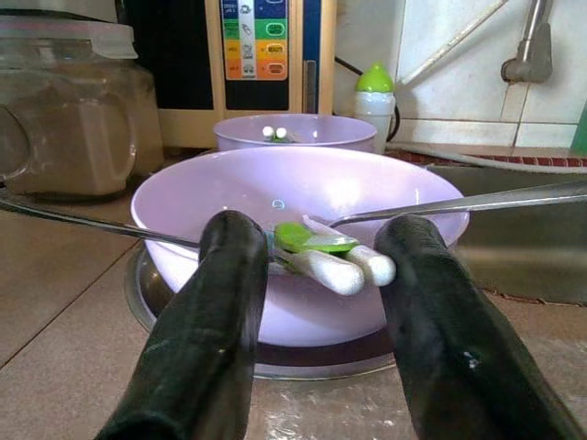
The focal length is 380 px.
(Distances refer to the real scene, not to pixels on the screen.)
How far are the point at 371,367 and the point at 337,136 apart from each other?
0.27 m

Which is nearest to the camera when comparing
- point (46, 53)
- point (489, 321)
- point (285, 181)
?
point (489, 321)

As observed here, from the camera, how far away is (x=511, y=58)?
1.711ft

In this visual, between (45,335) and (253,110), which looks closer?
(45,335)

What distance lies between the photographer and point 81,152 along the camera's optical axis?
0.31 m

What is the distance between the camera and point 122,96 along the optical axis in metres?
0.32

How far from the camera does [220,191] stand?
0.710ft

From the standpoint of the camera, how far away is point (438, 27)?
51.3 cm

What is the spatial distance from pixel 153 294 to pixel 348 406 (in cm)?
9.7

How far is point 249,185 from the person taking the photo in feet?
0.75

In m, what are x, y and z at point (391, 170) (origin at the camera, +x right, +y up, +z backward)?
(0.055, 0.028, -0.212)

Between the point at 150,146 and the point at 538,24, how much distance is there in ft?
1.66

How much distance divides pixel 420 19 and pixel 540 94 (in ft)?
0.69

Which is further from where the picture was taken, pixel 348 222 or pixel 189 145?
pixel 189 145

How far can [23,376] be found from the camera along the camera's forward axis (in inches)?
6.26

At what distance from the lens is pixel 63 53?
28.2cm

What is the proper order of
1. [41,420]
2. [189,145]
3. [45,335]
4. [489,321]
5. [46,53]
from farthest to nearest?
[189,145] > [46,53] > [45,335] > [41,420] > [489,321]

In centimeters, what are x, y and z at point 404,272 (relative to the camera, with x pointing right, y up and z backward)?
(2.4, -1.2, -8.0)

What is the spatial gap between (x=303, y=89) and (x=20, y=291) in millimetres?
315

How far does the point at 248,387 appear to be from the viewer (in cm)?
6.9

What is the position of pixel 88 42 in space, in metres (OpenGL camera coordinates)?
(-0.163, 0.139, -0.289)

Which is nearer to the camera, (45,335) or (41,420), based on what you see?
(41,420)

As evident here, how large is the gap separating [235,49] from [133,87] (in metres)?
0.12
